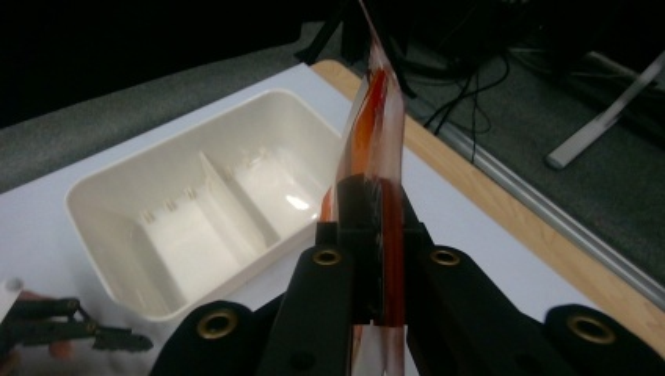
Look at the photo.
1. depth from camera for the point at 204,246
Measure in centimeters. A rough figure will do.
The estimated depth of the point at 204,246 from the camera is 36 cm.
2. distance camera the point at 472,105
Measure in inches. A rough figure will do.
The point at 472,105 lies at roughly 59 in from the camera.
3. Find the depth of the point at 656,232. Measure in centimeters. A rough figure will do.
The point at 656,232 appears at a camera distance of 117 cm.
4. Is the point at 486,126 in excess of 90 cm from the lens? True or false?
True
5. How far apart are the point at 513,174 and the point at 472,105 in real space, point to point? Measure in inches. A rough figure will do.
A string stretched from the point at 513,174 to the point at 472,105 would measure 15 in.
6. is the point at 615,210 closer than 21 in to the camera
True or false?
False
